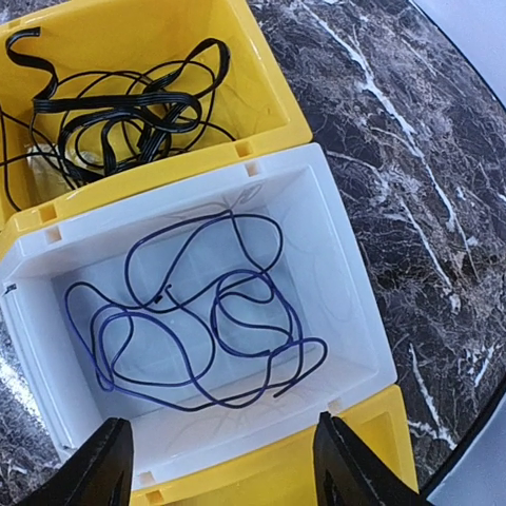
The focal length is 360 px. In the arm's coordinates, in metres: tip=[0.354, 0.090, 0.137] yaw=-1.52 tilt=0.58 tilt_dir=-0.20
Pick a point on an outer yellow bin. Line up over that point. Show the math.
Outer yellow bin: at (275, 474)
Spot straight below the gripper: (192, 363)
Error right in the image ≈ 0.055 m
Error up in the image ≈ -0.083 m
Image right, in the arm's axes = (cos(yaw), sin(yaw)) = (cos(-1.52), sin(-1.52)) = (0.051, -0.999)
Image up, in the arm's axes = (-sin(yaw), cos(yaw)) = (0.999, 0.051)
Move = error right × image right + error up × image up = 0.055 × (0.051, -0.999) + (-0.083) × (0.999, 0.051) = (-0.080, -0.059) m
Target = tip + move = (0.354, 0.090) + (-0.080, -0.059) = (0.274, 0.031) m
Distance to move = √((-0.080)² + (-0.059)²) = 0.099 m
Lined up to begin with (within 0.02 m)? 0.099 ≥ 0.02, so no
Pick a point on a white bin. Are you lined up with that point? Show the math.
White bin: at (289, 187)
Spot straight below the gripper: (192, 363)
Error right in the image ≈ 0.044 m
Error up in the image ≈ 0.094 m
Image right, in the arm's axes = (cos(yaw), sin(yaw)) = (cos(-1.52), sin(-1.52)) = (0.051, -0.999)
Image up, in the arm's axes = (-sin(yaw), cos(yaw)) = (0.999, 0.051)
Move = error right × image right + error up × image up = 0.044 × (0.051, -0.999) + 0.094 × (0.999, 0.051) = (0.096, -0.039) m
Target = tip + move = (0.354, 0.090) + (0.096, -0.039) = (0.450, 0.051) m
Distance to move = √(0.096² + (-0.039)²) = 0.104 m
Lined up (within 0.02 m)? 0.104 ≥ 0.02, so no
